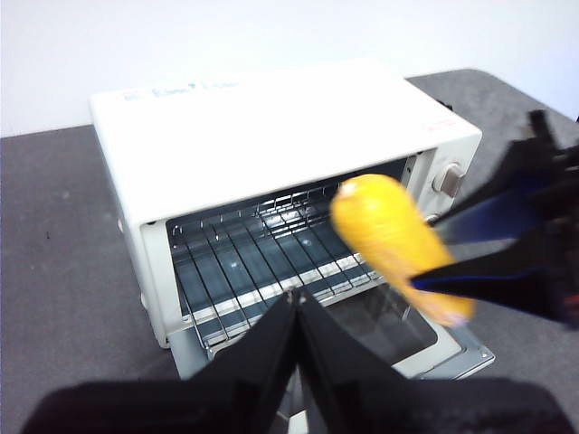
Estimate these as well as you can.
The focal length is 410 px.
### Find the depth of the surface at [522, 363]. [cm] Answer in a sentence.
I'd estimate 46.2 cm.

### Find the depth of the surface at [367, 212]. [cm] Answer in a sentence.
I'd estimate 24.9 cm.

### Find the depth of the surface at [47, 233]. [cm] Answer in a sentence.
I'd estimate 54.5 cm.

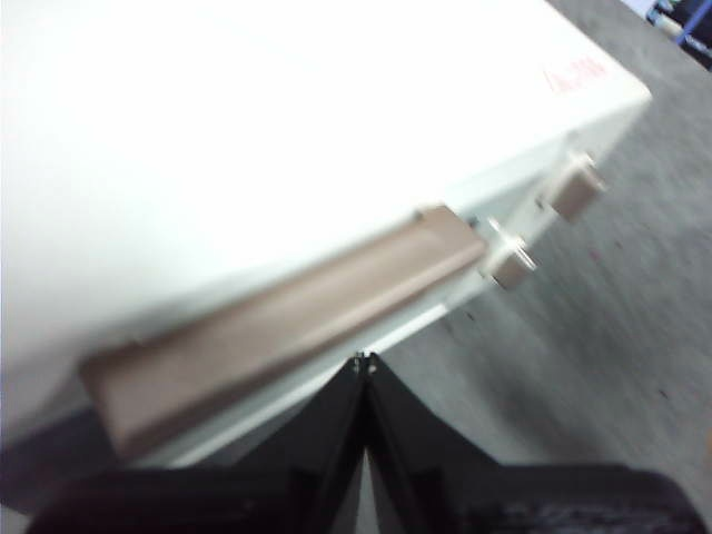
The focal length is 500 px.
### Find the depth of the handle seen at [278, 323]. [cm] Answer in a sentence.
I'd estimate 15.3 cm.

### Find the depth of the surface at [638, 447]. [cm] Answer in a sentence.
I'd estimate 37.5 cm.

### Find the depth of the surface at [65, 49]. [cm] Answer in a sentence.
I'd estimate 17.8 cm.

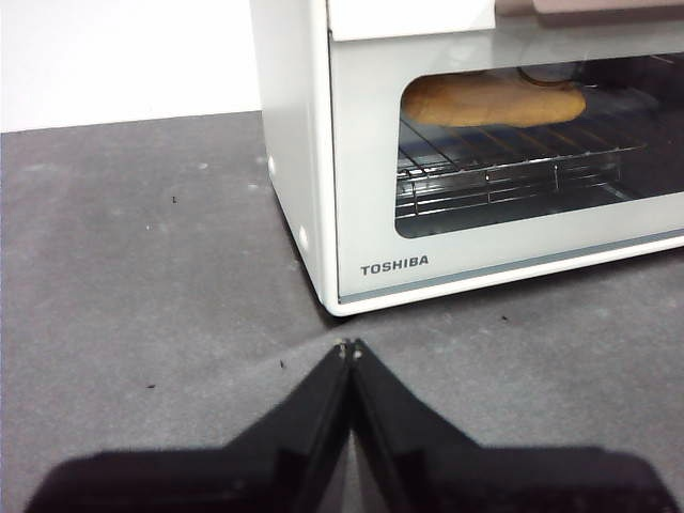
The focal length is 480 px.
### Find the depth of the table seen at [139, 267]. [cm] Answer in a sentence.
I'd estimate 36.8 cm.

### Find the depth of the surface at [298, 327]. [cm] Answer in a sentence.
I'd estimate 30.9 cm.

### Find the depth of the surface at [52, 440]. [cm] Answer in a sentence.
I'd estimate 24.1 cm.

